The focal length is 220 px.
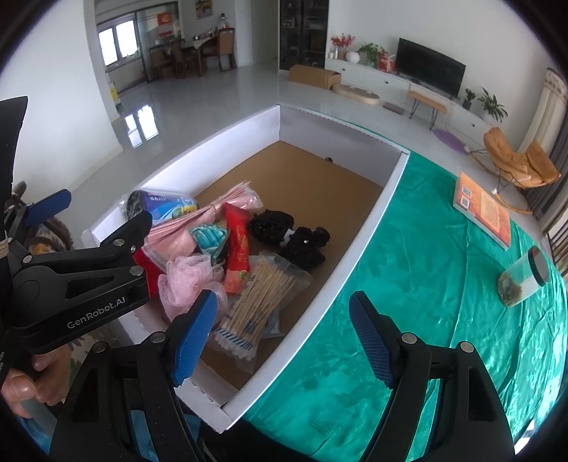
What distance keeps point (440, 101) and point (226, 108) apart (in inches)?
95.37

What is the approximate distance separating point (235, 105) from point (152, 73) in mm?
3289

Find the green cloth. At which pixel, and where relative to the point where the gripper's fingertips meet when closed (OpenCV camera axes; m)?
[426, 284], offset (0.224, 0.041, 0.151)

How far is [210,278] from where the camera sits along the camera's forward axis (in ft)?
0.81

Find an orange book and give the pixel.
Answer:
(483,210)

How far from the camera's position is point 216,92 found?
7.522 ft

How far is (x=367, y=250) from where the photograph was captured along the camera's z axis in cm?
31.6

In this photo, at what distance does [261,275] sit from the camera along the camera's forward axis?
0.856 ft

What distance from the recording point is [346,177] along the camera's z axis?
1.372 ft

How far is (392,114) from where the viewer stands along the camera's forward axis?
1.95 metres

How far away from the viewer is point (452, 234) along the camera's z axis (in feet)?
1.11

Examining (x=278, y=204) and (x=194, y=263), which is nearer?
(x=194, y=263)

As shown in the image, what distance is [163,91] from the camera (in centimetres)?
262.5

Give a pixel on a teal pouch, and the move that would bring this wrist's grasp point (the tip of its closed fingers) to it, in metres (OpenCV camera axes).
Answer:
(209, 236), offset (-0.092, -0.034, 0.141)

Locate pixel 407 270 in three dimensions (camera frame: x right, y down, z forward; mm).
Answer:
(194, 54, 296)

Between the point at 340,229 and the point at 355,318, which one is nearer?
the point at 355,318

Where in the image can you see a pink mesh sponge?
(185, 281)

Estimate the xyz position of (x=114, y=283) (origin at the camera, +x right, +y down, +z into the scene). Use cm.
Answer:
(-7.6, 2.2, 7.7)

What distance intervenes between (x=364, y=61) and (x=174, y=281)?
312.6 centimetres

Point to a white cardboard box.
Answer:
[376,210]

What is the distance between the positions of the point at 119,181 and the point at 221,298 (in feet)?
5.36

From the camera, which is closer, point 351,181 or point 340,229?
point 340,229
